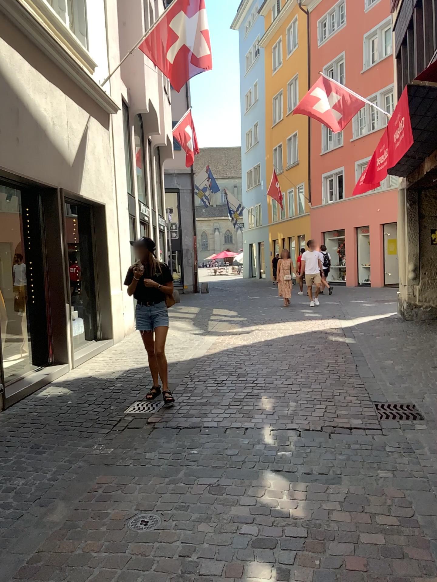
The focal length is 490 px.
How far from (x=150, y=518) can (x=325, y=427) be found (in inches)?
70.0

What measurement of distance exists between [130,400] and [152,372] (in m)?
0.35

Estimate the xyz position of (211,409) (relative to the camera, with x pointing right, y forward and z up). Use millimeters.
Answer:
(-71, 4449, -1099)

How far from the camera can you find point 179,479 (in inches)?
121

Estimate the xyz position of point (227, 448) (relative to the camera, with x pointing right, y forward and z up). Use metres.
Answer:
(0.06, 3.56, -1.16)

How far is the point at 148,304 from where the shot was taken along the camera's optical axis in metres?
4.86

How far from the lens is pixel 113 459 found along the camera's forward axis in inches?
136

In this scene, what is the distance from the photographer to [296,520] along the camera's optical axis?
2.53m

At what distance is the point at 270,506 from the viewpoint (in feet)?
8.79

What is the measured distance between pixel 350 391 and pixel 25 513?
3.22 m

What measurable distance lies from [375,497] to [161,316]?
2.77 metres

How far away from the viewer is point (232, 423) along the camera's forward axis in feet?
13.4

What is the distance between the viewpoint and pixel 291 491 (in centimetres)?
285

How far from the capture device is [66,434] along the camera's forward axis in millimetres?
3961

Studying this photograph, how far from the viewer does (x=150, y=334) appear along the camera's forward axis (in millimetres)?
4871

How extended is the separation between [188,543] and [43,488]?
3.88 ft

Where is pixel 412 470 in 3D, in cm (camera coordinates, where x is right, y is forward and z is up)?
(123, 310, -116)
